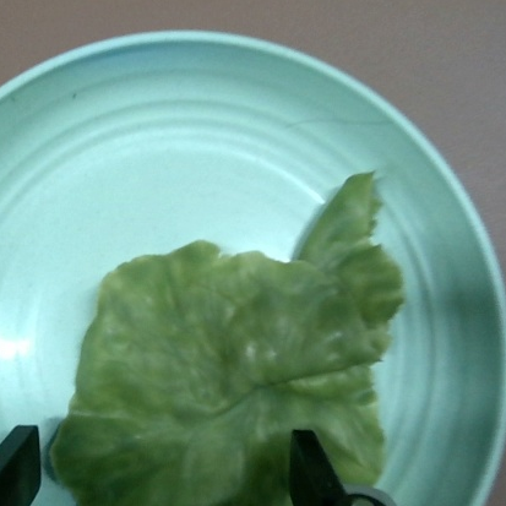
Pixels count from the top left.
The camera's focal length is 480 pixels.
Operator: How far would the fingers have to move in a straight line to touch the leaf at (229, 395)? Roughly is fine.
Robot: Approx. 0.04 metres
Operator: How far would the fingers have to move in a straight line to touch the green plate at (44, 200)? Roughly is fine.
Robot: Approx. 0.10 metres
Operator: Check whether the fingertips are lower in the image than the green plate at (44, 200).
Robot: Yes
